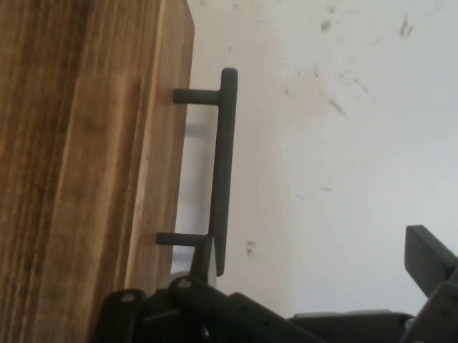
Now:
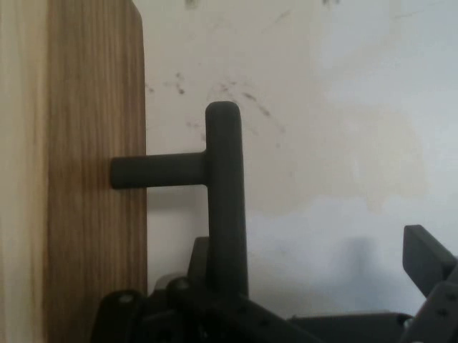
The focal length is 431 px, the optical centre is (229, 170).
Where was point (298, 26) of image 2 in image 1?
[389, 45]
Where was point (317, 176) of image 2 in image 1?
[396, 127]
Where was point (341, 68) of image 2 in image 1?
[413, 70]
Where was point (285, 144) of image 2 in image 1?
[378, 108]
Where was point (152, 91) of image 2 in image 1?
[301, 72]
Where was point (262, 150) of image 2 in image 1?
[364, 110]
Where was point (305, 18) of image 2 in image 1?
[393, 41]
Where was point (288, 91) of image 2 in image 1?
[381, 79]
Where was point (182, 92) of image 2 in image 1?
[318, 75]
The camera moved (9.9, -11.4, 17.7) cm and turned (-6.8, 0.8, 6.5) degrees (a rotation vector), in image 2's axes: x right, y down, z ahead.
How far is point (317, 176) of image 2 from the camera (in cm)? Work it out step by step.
Match in image 1: (396, 127)
Lens distortion: small
Without the rotation = (396, 127) rotated by (6.8, -0.8, -6.5) degrees = (384, 56)
Shift in y = 56 - 176 = -120 px
Pixels from centre = 56 - 170 = -114 px
Depth = (focal length × move down - pixels from centre × move ahead) / shift = (431 × (-11.4) - (-114) × 17.7) / (-120) = (-4913.4 - (-2017.8)) / (-120) = -2895.6 / (-120) = 24.1 cm
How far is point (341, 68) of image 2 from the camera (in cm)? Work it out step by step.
Match in image 1: (413, 70)
Lens distortion: small
Without the rotation = (413, 70) rotated by (6.8, -0.8, -6.5) degrees = (397, -6)
Shift in y = -6 - 68 = -74 px
Pixels from centre = -6 - 170 = -176 px
Depth = (focal length × move down - pixels from centre × move ahead) / shift = (431 × (-11.4) - (-176) × 17.7) / (-74) = (-4913.4 - (-3115.2)) / (-74) = -1798.2 / (-74) = 24.3 cm
